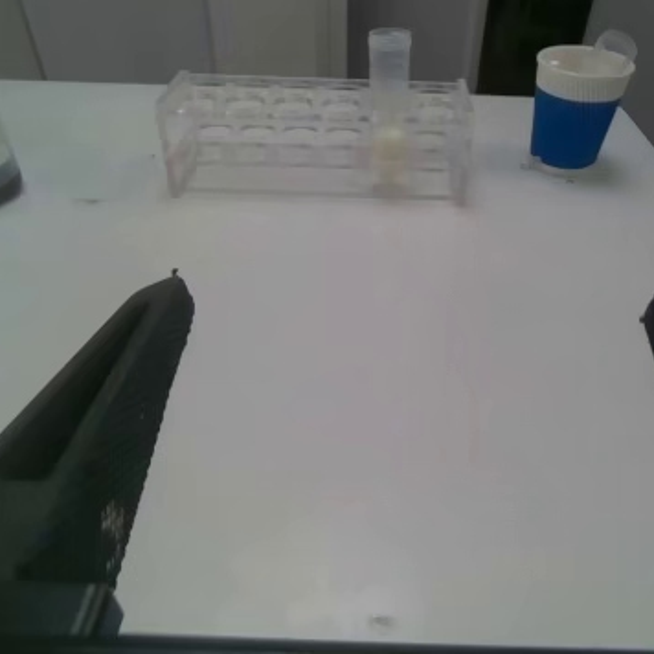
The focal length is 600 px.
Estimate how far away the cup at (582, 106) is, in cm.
50.1
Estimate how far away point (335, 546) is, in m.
0.260
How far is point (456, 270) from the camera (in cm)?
41.2
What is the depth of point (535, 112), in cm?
51.2
